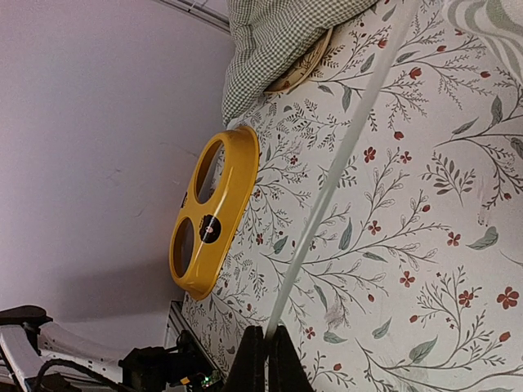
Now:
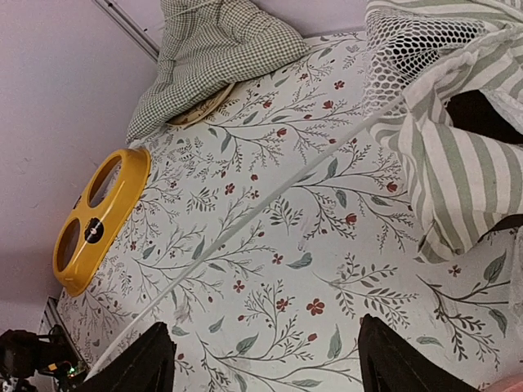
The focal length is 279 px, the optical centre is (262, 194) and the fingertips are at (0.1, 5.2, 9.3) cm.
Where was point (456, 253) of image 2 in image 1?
out of view
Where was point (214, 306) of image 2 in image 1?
[377, 306]
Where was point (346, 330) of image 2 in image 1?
out of view
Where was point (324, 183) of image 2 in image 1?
[491, 131]
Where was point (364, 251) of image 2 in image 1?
out of view
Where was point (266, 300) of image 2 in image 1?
[445, 293]
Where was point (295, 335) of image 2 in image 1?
[483, 335]
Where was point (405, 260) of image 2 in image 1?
out of view
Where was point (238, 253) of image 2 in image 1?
[400, 236]
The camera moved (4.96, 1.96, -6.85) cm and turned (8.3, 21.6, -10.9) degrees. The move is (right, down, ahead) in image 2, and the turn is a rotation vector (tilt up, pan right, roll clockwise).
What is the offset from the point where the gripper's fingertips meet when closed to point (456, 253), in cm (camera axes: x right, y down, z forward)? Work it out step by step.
Same point in image 1: out of view, so can't triangulate
Estimated depth: about 16.4 cm
Right of the camera: about 13.9 cm
Down from the camera: about 4.3 cm
Offset = (right, down, depth) - fingertips = (13.9, 4.3, 16.4) - (0.1, 5.2, 9.3) = (13.8, -0.9, 7.1) cm
Between the fingers? no
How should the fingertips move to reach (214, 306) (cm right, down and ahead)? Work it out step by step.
Same point in image 1: (377, 306)
Lens distortion: too large to triangulate
Estimated depth: about 30.2 cm
Right of the camera: about -5.6 cm
Down from the camera: about 12.9 cm
Offset = (right, down, depth) - fingertips = (-5.6, 12.9, 30.2) - (0.1, 5.2, 9.3) = (-5.7, 7.7, 20.9) cm
Between the fingers? no
